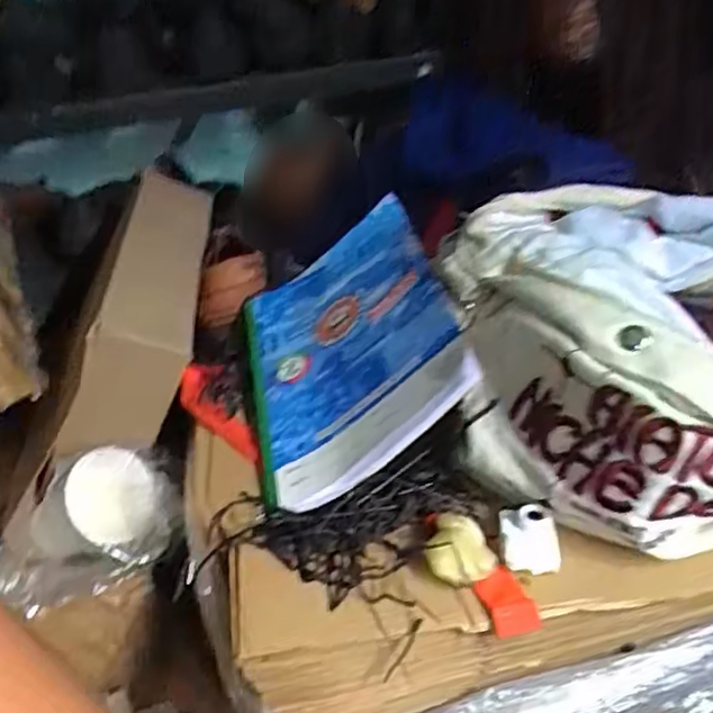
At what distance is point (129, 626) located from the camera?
1.776 ft

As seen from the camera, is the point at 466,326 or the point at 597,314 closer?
the point at 597,314

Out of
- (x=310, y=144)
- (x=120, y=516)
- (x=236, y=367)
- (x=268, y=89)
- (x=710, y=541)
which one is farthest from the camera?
(x=310, y=144)

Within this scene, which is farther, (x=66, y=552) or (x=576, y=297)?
(x=66, y=552)

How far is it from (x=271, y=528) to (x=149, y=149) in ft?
2.168

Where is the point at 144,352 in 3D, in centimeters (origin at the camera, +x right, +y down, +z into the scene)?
(-16.4, -0.3, 54.7)

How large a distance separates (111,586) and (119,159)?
63.6 cm

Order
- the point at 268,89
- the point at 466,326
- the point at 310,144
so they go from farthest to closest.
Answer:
1. the point at 310,144
2. the point at 268,89
3. the point at 466,326

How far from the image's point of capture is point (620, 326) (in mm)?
369

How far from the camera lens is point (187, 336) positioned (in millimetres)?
560

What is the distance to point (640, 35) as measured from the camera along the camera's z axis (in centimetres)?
67.4

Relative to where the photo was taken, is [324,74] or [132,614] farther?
[324,74]

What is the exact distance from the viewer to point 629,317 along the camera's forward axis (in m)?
0.367

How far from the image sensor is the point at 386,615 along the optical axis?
38.7cm

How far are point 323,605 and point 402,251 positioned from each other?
0.915 feet

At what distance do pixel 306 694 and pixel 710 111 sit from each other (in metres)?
0.719

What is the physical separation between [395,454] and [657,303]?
173 mm

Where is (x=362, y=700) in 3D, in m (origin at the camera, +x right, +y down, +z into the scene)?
(0.003, 0.182, 0.376)

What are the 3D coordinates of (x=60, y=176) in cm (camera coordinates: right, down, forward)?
(-42.3, -25.8, 101.3)

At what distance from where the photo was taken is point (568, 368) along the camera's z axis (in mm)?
385

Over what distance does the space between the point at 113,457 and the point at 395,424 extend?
0.787 feet

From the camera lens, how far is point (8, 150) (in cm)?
92.8

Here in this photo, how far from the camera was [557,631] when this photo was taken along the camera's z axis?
0.391 metres
